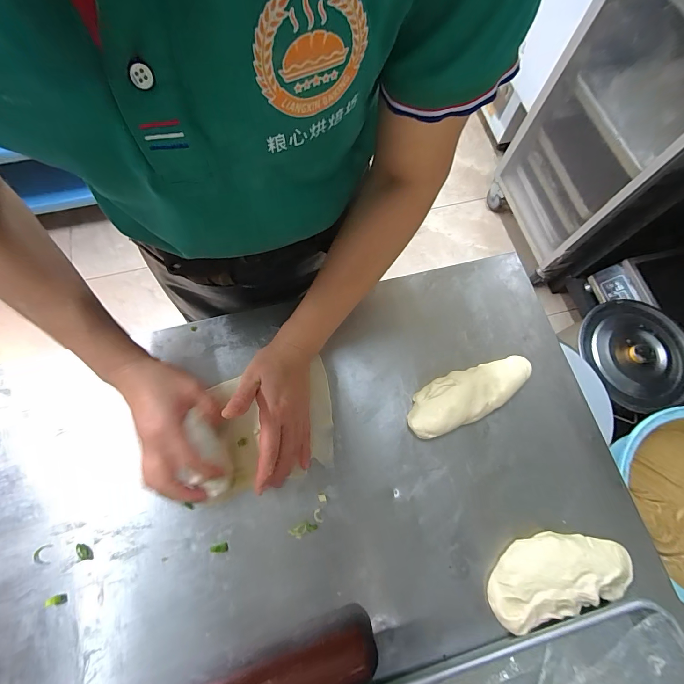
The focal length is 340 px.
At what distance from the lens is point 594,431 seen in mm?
426

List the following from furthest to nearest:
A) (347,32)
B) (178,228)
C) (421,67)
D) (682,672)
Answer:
(682,672)
(178,228)
(421,67)
(347,32)

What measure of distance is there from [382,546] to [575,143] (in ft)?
4.466

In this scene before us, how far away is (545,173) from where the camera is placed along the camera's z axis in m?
1.242

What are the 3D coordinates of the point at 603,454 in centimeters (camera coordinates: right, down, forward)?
(32.3, 13.8, 41.7)

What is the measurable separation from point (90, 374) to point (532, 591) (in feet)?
6.404

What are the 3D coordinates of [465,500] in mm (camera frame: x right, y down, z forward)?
(143, 183, 390)

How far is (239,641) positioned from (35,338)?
1836 mm

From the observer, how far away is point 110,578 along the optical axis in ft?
1.163

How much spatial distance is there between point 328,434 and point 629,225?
1.308m

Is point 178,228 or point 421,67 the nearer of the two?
point 421,67

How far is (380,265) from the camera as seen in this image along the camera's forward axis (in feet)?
1.130

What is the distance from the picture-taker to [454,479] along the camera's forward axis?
39.6 cm

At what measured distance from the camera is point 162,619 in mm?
348

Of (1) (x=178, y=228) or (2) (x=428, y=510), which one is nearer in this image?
(1) (x=178, y=228)

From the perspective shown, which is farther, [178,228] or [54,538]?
[54,538]

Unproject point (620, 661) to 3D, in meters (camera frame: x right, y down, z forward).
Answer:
(0.246, 0.282, 0.298)

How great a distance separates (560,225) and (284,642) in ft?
4.644

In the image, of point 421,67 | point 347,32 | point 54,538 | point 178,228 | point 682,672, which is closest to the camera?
point 347,32

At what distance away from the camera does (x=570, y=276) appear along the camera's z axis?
133.0 cm

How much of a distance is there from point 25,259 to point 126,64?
9.85 inches

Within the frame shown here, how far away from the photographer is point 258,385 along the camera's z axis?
1.132 feet

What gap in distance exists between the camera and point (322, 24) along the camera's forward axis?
0.146 metres
